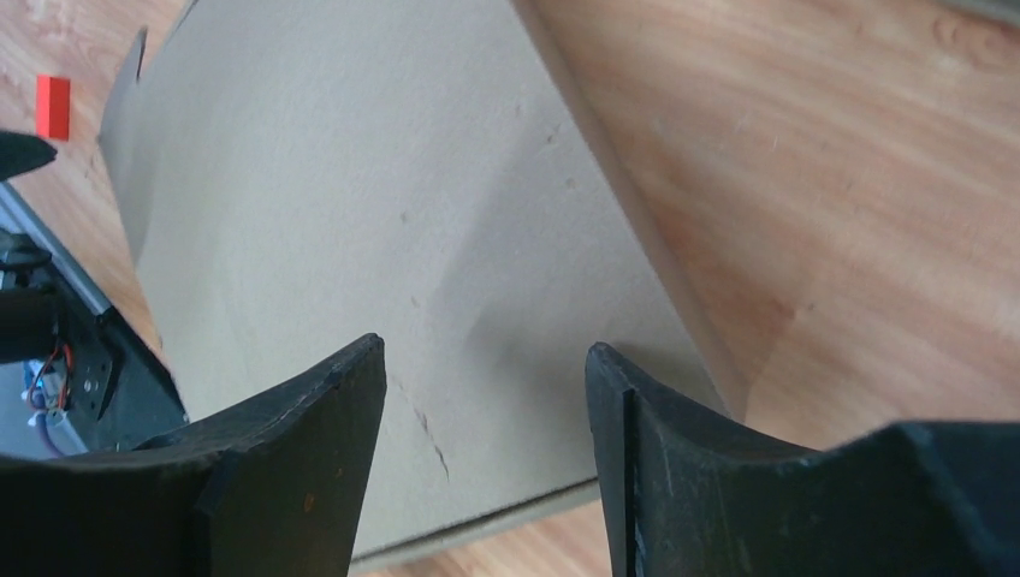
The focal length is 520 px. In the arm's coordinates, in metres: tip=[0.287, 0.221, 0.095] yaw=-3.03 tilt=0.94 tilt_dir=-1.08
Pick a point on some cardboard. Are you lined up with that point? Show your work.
Cardboard: at (366, 186)
Spot straight below the gripper: (508, 341)
Offset right in the image ~ -0.056 m
Offset up in the image ~ 0.053 m
Image right, in the arm's axes = (cos(yaw), sin(yaw)) = (cos(-3.03), sin(-3.03)) = (-0.994, -0.111)
Image up, in the arm's axes = (-sin(yaw), cos(yaw)) = (0.111, -0.994)
Move = offset right * image right + offset up * image up = -0.056 * (-0.994, -0.111) + 0.053 * (0.111, -0.994) = (0.062, -0.046) m
Goal = tip + move = (0.287, 0.221) + (0.062, -0.046) = (0.349, 0.175) m
Length of the move = sqrt(0.062**2 + (-0.046)**2) = 0.077 m
Lined up (within 0.02 m)? 0.077 >= 0.02, so no
